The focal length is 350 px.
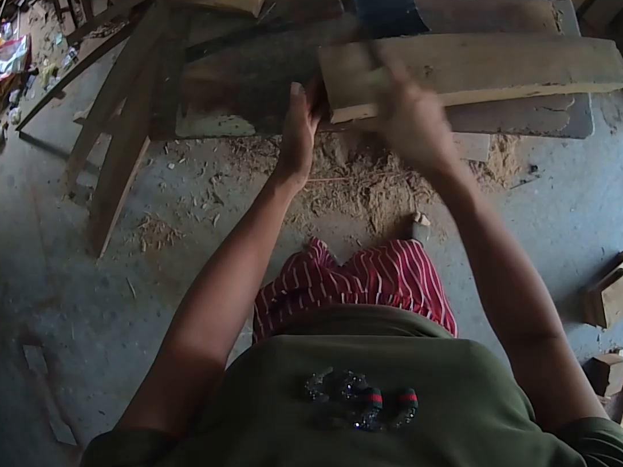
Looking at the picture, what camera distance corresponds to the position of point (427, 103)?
336mm

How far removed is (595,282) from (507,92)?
1330 millimetres

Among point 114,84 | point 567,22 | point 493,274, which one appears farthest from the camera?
point 114,84

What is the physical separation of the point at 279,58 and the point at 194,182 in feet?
3.150

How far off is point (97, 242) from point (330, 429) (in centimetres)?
140.1

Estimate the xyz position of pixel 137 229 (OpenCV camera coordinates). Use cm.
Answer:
(-73.2, -0.6, 135.5)

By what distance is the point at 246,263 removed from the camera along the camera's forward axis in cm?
36.9

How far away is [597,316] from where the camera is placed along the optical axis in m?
1.163

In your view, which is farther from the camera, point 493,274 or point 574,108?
point 574,108

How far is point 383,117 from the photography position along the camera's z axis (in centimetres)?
34.7

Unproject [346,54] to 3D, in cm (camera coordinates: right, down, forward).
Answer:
(4.1, -22.6, 40.4)

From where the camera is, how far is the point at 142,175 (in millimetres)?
1345

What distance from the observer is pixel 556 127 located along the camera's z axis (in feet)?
1.527

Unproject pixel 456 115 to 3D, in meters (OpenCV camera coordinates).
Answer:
(0.219, -0.178, 0.481)

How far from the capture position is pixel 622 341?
1.255 m

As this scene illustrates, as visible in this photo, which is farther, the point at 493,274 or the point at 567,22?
the point at 567,22

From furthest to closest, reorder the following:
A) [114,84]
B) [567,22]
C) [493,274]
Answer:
[114,84], [567,22], [493,274]

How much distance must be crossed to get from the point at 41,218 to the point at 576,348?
104.85 inches

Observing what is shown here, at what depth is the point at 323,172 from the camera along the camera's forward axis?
130.3 centimetres

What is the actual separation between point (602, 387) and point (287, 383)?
72.05 inches

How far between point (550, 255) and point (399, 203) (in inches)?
28.64

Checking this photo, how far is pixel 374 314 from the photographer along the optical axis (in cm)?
40.3
